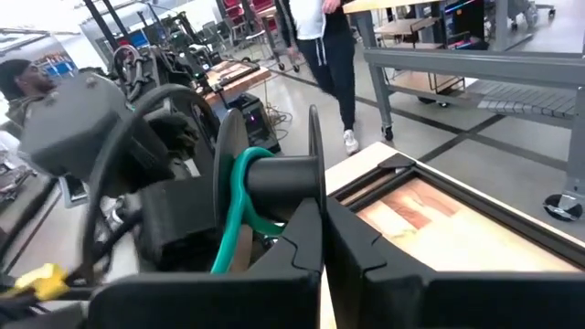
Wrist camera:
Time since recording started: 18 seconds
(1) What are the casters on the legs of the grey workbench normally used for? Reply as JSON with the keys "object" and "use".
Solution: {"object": "casters", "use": "rolling the workbench across the floor"}
(2) Assess if point (466, 111) is at a larger distance from the camera than point (26, 47). (yes/no)
Solution: No.
(3) Looking at this photo, what's the depth of the person near (321, 37)? Answer in metres.
Solution: Approximately 2.05 metres.
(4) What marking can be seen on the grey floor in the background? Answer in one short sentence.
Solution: The floor has dark lines running across it.
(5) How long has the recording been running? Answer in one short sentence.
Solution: The recording has been running for 18 seconds.
(6) Estimate depth: point (335, 209). Answer in metres.
Solution: Approximately 0.09 metres.
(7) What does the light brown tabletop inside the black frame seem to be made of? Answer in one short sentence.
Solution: It seems to be made of wood.
(8) Distance from camera to point (432, 70): does it exceed 2 metres? (yes/no)
Solution: No.
